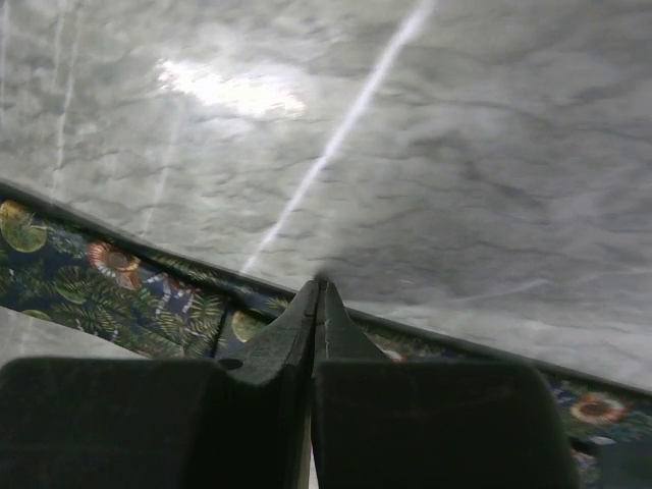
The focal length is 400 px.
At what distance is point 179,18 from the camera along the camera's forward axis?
0.10 m

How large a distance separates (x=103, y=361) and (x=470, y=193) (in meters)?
0.11

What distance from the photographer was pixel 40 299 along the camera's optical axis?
0.17 m

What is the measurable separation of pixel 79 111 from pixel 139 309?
3.08 inches

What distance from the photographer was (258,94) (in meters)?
0.11

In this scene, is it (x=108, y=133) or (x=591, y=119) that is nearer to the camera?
(x=591, y=119)

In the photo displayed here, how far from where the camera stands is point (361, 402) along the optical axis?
0.104 ft

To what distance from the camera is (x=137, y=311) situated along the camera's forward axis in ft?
0.54

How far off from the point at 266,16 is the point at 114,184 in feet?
0.26

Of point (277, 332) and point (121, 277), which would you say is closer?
point (277, 332)

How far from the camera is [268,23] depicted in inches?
3.93

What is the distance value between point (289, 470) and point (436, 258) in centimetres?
8.4

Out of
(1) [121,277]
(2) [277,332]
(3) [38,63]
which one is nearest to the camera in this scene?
(2) [277,332]

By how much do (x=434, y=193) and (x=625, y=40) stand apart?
5.6 centimetres

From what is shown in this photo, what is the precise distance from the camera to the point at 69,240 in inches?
5.94

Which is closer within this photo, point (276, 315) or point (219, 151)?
point (219, 151)

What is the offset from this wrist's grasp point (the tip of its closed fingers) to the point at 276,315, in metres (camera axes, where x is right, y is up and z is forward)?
(-0.017, -0.010, 0.009)

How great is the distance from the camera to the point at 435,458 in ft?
0.10

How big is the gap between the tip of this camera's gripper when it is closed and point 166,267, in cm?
6.0

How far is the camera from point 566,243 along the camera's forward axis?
0.12 metres

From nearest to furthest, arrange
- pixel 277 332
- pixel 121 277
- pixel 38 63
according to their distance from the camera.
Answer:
pixel 277 332 → pixel 38 63 → pixel 121 277

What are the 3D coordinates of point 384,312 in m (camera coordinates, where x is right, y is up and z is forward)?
(0.020, -0.027, 0.154)

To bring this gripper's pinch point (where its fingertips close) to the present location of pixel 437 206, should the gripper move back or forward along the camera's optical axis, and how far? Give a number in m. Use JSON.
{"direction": "back", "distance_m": 0.026}

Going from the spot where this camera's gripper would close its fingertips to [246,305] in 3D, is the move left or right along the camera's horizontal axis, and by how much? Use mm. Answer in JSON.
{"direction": "left", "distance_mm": 29}

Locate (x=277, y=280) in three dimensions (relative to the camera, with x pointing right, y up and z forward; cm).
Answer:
(-2.1, -1.5, 15.3)

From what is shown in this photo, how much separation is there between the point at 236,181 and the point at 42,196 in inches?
3.09

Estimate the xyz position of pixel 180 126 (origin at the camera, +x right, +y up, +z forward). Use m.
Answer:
(-0.046, 0.035, 0.121)
